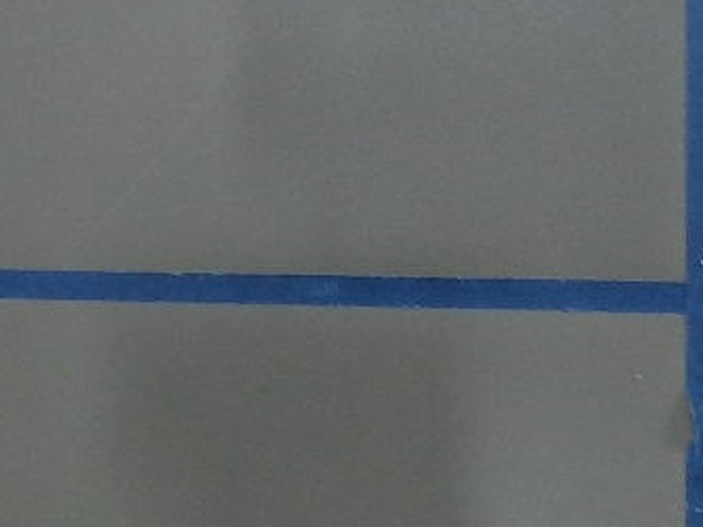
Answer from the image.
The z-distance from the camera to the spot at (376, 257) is 12.6 inches.
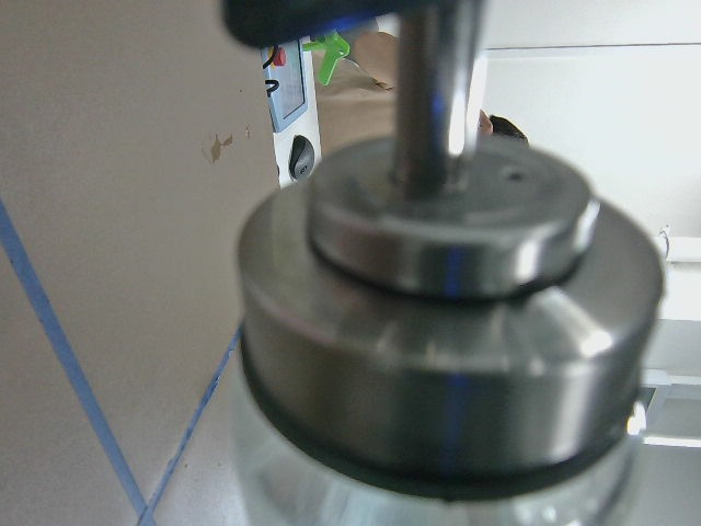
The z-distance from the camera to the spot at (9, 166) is 9.2 inches.
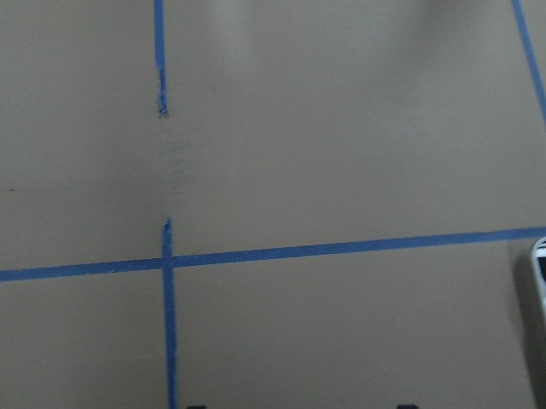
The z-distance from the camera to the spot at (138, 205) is 14.9 inches.
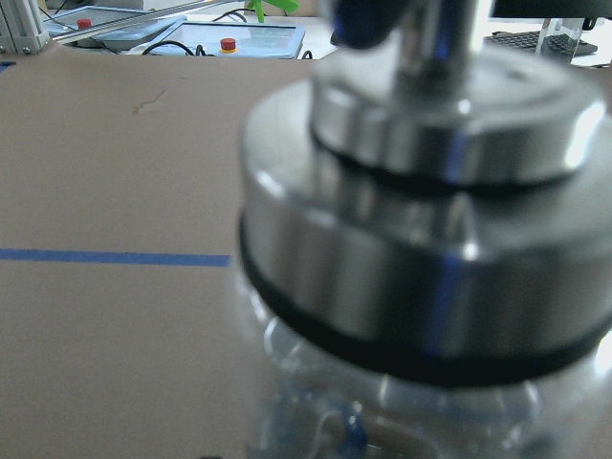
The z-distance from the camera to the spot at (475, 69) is 11.0 inches.
